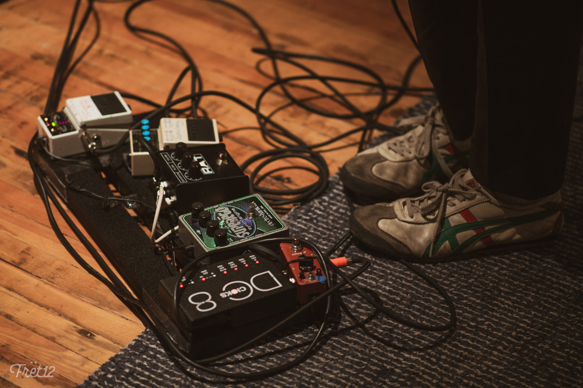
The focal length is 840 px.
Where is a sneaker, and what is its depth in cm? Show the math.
Position in the image: (455, 222)
Endpoints: (350, 227), (562, 217)
Apparent span = √((562 − 350)² + (227 − 217)²) = 212 px
Real span ≈ 26.4 cm
Distance = focal length × real span / apparent span = 840 × 26.4 / 212 = 104.6 cm
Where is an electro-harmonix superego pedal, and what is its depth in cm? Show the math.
Position in the image: (230, 224)
Endpoints: (178, 230), (280, 218)
Apparent span = √((280 − 178)² + (230 − 218)²) = 103 px
Real span ≈ 12.0 cm
Distance = focal length × real span / apparent span = 840 × 12.0 / 103 = 97.9 cm
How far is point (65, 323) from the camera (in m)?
0.970
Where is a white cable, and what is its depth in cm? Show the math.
Position in the image: (157, 210)
Endpoints: (151, 241), (161, 184)
Apparent span = √((161 − 151)² + (241 − 184)²) = 58 px
Real span ≈ 6.9 cm
Distance = focal length × real span / apparent span = 840 × 6.9 / 58 = 99.9 cm
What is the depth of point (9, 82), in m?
1.347
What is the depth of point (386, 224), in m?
1.059
